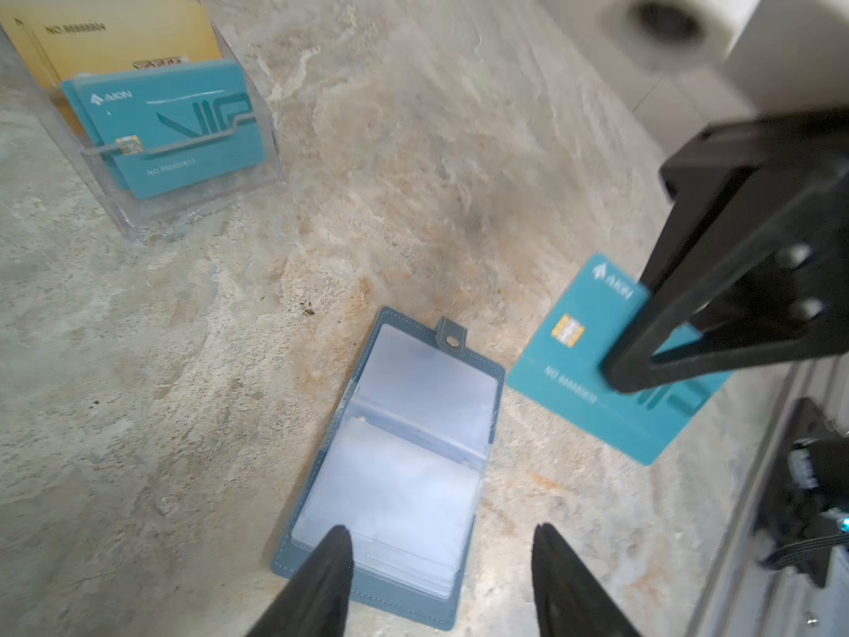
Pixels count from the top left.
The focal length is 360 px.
Q1. Horizontally in the camera view, the space between the teal credit card at pixel (555, 375) and the gold VIP card at pixel (71, 38) lies on which side of the gold VIP card at pixel (71, 38), left or right?
A1. Right

Q2. Relative to the teal credit card at pixel (555, 375), is a leftward gripper move in the camera view a move away from or toward it?
A2. Away from

Q3. Of the gripper's right or left sides in the wrist camera view, which one has the gold VIP card at pixel (71, 38)?
A3. Left

